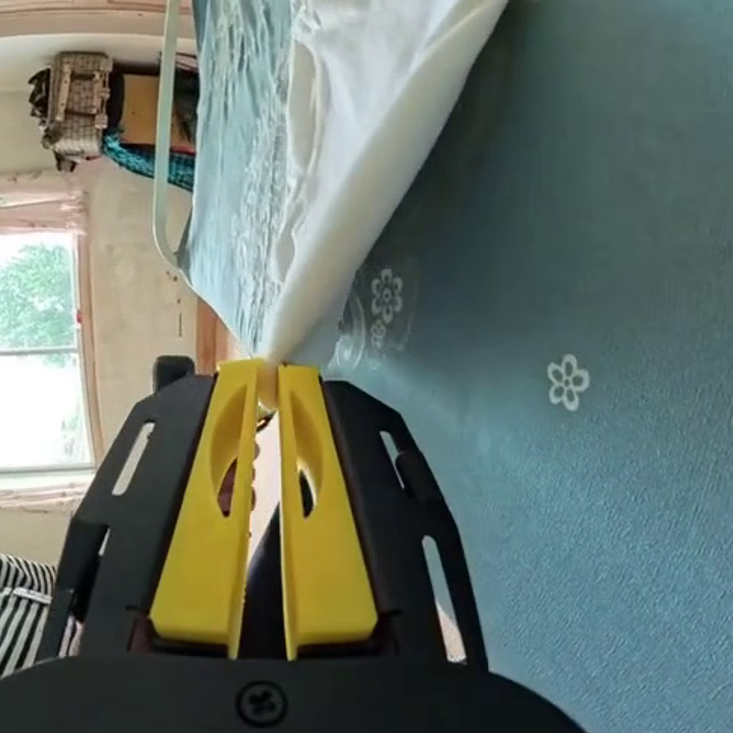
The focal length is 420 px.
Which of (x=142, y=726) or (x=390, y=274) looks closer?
(x=142, y=726)

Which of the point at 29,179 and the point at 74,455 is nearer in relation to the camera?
the point at 29,179

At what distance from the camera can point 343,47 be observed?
30.2 centimetres

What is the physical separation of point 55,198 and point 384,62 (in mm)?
3135

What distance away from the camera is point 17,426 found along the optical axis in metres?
2.973

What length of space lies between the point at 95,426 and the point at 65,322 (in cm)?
97.3

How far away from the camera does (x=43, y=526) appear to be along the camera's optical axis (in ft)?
10.004

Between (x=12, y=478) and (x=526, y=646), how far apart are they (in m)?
4.531

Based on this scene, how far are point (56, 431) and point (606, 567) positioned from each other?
4235mm

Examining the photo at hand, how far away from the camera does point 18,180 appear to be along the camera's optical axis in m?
2.111

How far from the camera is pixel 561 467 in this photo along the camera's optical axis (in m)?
0.190

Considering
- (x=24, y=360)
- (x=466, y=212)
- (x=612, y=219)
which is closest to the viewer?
(x=612, y=219)

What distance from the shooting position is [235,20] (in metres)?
0.616

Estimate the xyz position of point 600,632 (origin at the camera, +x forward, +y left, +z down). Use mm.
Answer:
(160, -115, 117)

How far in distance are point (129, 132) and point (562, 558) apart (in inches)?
103.13

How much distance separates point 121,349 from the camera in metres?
3.055

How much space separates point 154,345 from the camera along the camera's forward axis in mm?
3159

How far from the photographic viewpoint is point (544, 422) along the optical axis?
19.9 centimetres

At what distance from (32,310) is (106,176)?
1.293 m

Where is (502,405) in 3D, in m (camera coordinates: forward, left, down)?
(0.222, -0.073, 0.020)

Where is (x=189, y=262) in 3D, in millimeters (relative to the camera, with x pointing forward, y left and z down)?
(1005, 448, -275)

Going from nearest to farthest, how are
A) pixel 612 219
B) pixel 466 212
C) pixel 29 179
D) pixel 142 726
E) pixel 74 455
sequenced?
pixel 142 726, pixel 612 219, pixel 466 212, pixel 29 179, pixel 74 455

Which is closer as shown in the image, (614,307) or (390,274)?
(614,307)
